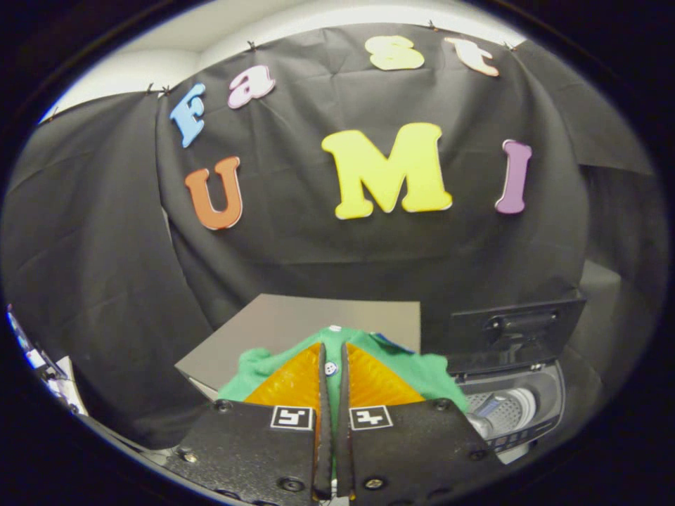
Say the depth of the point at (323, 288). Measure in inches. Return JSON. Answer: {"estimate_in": 35.0}
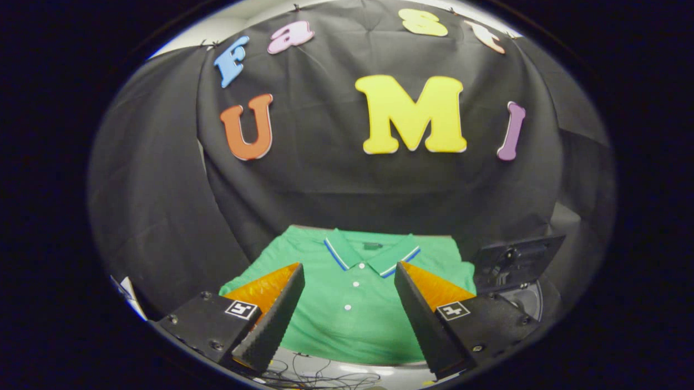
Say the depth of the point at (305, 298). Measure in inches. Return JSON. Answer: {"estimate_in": 9.2}
